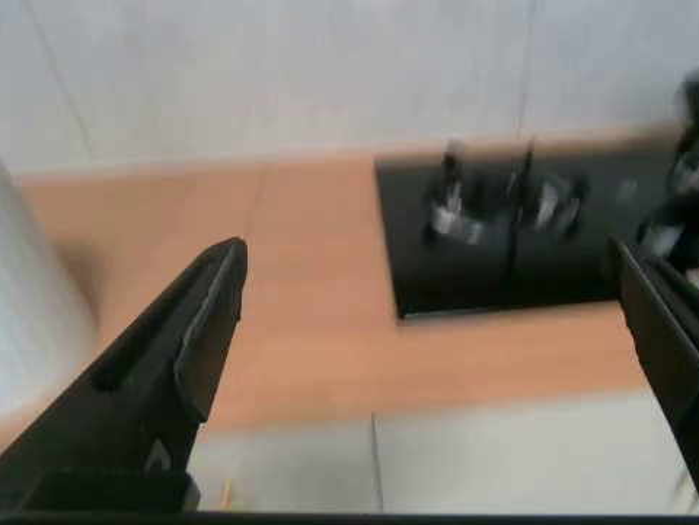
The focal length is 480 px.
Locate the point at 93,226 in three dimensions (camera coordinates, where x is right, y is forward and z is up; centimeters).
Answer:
(-36.5, 71.3, 5.1)

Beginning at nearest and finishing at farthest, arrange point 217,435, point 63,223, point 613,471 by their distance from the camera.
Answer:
point 217,435, point 613,471, point 63,223

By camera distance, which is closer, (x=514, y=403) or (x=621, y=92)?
(x=514, y=403)

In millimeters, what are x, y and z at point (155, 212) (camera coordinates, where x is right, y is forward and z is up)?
(-289, 736, 75)

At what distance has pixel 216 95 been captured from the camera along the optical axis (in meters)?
0.830

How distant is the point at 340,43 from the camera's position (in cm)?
78.4

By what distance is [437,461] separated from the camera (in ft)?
1.567

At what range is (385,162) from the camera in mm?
823

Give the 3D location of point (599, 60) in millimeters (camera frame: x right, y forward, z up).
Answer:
(451, 813, 365)

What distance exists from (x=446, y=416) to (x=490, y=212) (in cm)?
32.1

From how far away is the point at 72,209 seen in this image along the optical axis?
0.772 m

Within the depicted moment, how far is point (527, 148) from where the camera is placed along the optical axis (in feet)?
2.744

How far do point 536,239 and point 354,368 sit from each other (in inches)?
12.01

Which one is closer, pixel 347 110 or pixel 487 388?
pixel 487 388

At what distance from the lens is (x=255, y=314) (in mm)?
520

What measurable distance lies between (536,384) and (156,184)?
2.215ft

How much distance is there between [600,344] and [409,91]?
567 millimetres

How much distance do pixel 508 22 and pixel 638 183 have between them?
0.342 metres

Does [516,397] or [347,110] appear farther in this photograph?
[347,110]

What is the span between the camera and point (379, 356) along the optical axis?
0.455 metres

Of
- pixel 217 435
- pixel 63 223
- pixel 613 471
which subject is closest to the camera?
pixel 217 435

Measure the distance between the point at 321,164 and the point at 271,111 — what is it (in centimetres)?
12.6

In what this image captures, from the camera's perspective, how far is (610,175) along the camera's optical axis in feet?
2.374
